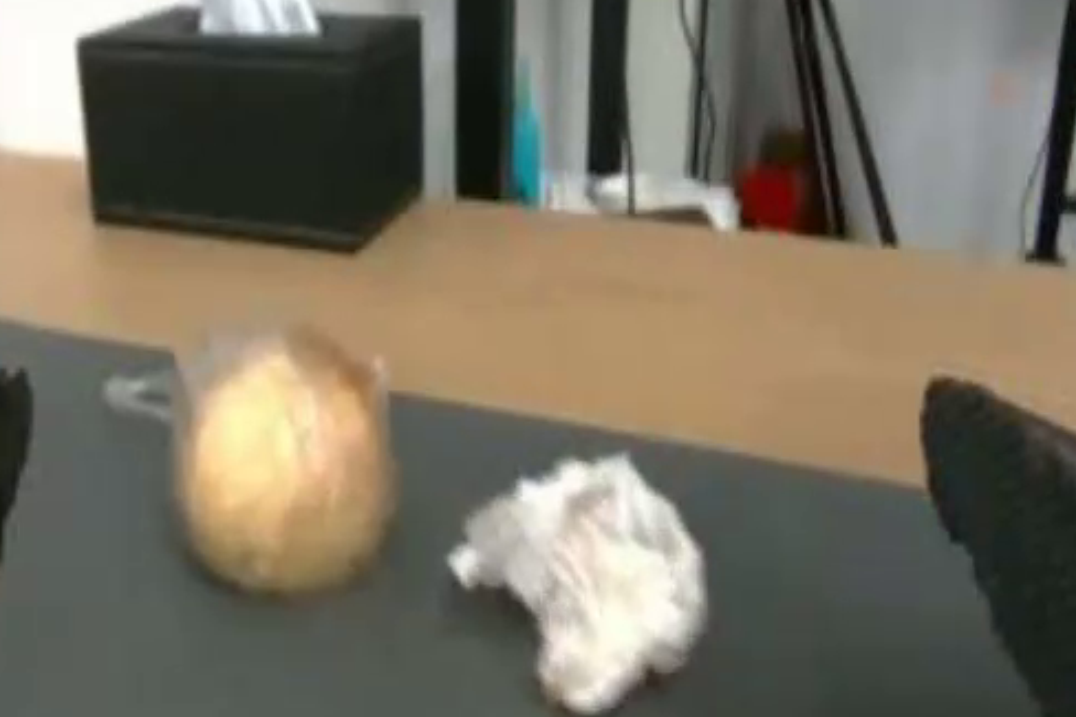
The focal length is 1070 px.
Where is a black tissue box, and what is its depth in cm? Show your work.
Location: (239, 135)
Edge pixels: (83, 121), (420, 135)
Apparent span = √((420 − 83)² + (135 − 121)²) = 337 px
True span ≈ 22.6 cm
Distance = focal length × true span ÷ apparent span = 1070 × 22.6 ÷ 337 = 71.8 cm
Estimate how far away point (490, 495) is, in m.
0.434
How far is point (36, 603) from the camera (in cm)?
38.7
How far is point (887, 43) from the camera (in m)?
2.645
